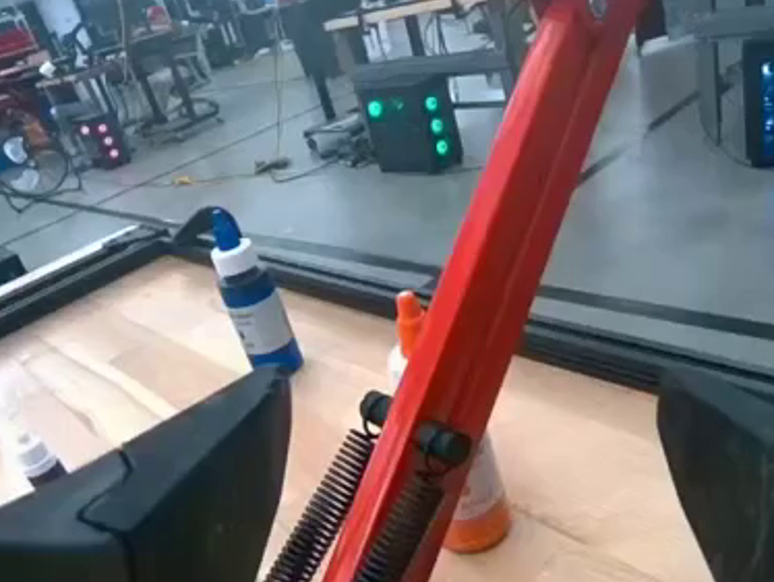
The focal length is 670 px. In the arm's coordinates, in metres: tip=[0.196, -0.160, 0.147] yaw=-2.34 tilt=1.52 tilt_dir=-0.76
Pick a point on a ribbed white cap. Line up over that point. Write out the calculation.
Ribbed white cap: at (234, 262)
Spot straight below the gripper: below the picture
Offset right in the picture ≈ -0.146 m
Offset up in the picture ≈ 0.303 m
Picture right, in the arm's axes = (cos(yaw), sin(yaw)) = (cos(-2.34), sin(-2.34)) = (-0.696, -0.718)
Picture up, in the arm's axes = (-sin(yaw), cos(yaw)) = (0.718, -0.696)
Move = offset right × picture right + offset up × picture up = -0.146 × (-0.696, -0.718) + 0.303 × (0.718, -0.696) = (0.319, -0.106) m
Target = tip + move = (0.196, -0.160) + (0.319, -0.106) = (0.515, -0.266) m
Distance to move = √(0.319² + (-0.106)²) = 0.336 m
Lined up to begin with (within 0.02 m)? 0.336 ≥ 0.02, so no
